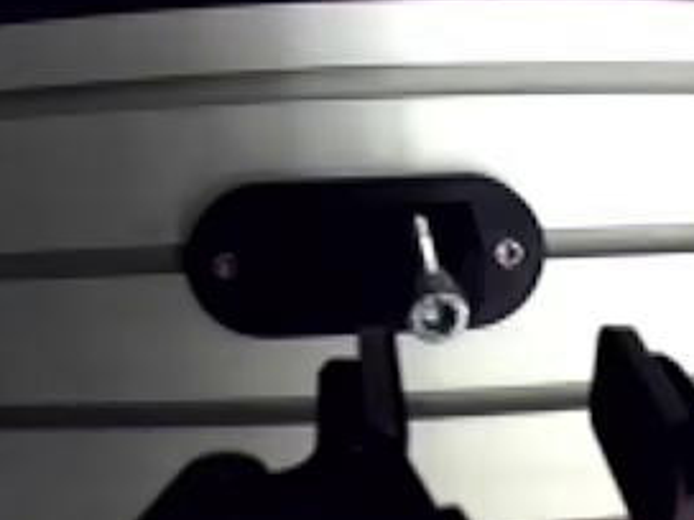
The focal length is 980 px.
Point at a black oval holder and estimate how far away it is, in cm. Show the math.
Location: (297, 256)
Endpoints: (179, 256), (547, 256)
Apparent span = 547 - 179 = 368 px
Actual span ≈ 10.6 cm
Depth = focal length · actual span / apparent span = 980 · 10.6 / 368 = 28.2 cm
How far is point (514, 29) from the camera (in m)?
0.276
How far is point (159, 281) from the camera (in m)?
0.294
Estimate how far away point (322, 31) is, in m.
0.276
